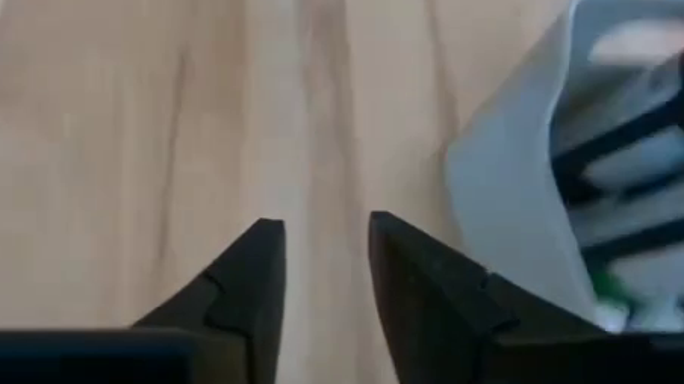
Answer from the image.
Distance from the fingertips to the bottle seen at column 677, row 120: 0.121 metres.
